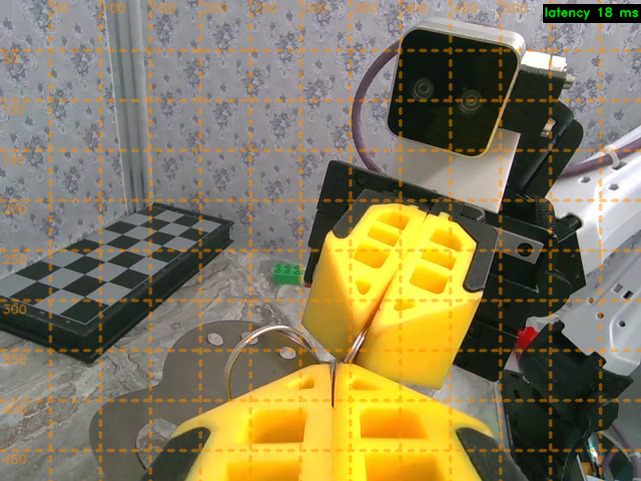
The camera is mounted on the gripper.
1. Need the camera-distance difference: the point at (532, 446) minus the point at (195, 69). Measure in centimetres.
-28.6 cm.
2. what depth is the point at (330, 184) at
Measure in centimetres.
17.6 cm, roughly.
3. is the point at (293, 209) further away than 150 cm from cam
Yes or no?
no
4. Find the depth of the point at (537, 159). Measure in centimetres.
The point at (537, 159) sits about 22.9 cm away.
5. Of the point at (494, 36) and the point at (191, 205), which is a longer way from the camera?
The point at (191, 205), by depth.
